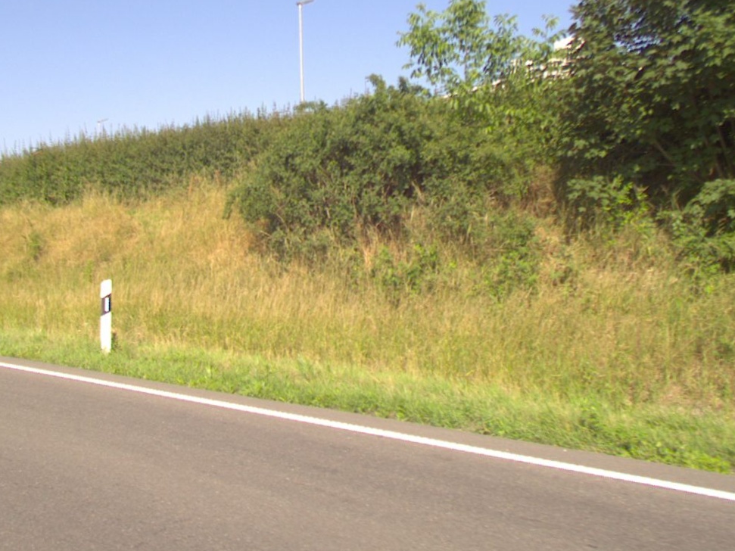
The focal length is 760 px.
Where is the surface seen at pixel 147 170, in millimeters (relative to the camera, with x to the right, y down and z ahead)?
(-6103, -2815, 20195)

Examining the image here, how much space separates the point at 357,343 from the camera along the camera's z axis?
907 centimetres

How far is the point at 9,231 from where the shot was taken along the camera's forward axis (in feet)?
65.8

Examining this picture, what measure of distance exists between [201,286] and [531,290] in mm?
6107

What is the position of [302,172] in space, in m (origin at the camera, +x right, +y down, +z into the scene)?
(-1.11, -1.68, 12.62)

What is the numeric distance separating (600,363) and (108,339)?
22.0 ft

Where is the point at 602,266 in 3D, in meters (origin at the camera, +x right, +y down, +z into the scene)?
(3.05, -0.14, 10.54)

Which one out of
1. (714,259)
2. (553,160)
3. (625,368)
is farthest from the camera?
(553,160)

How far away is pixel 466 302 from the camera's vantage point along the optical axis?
33.2ft

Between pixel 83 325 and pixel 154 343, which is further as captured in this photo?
pixel 83 325

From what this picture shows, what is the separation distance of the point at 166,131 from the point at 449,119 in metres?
11.7

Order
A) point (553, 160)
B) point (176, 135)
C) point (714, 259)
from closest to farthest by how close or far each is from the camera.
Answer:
point (714, 259) < point (553, 160) < point (176, 135)

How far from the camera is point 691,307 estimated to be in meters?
8.76

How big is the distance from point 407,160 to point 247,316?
11.1ft

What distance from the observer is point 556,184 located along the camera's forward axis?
503 inches

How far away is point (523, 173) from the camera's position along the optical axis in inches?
441

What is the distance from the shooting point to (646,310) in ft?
29.1

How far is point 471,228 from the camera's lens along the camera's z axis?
10975mm

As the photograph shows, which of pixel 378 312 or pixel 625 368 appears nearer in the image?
pixel 625 368

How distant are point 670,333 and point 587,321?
2.75 ft

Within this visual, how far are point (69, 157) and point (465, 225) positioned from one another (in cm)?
1546

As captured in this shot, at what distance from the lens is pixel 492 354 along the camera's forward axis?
854cm

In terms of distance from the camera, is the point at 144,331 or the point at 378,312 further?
the point at 144,331
